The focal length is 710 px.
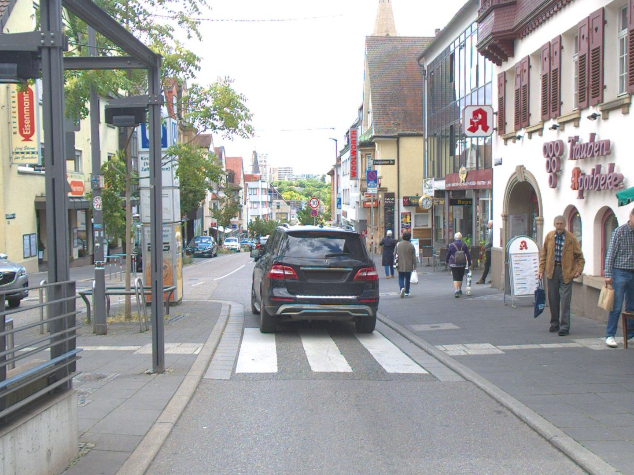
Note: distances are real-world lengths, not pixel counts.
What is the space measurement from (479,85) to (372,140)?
16.3m

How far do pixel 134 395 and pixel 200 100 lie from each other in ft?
26.3

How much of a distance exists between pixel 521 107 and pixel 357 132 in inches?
1624

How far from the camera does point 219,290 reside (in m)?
21.5

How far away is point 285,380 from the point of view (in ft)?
25.9

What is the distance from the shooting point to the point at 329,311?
35.4 ft

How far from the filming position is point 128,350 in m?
9.74

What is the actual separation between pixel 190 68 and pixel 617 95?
23.4 ft

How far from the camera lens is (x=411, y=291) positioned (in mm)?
18309

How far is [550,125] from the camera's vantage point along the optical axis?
48.6 feet

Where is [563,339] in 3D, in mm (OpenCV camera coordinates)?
(3625, 1434, 10384)

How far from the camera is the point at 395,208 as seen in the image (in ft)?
150

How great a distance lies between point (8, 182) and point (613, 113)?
22.2 metres

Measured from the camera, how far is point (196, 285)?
23.7 m

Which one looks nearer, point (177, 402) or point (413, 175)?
point (177, 402)

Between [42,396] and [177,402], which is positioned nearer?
[42,396]

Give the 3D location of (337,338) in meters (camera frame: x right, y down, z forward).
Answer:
(0.32, 1.52, 11.23)

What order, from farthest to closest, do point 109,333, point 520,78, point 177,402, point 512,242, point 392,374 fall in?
point 520,78
point 512,242
point 109,333
point 392,374
point 177,402

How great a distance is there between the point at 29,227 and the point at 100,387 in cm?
2331

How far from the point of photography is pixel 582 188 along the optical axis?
503 inches

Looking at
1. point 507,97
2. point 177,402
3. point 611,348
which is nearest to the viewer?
point 177,402

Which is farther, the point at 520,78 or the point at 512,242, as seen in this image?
the point at 520,78

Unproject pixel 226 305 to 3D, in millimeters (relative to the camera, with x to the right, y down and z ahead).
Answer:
(-2024, 1457, 15966)
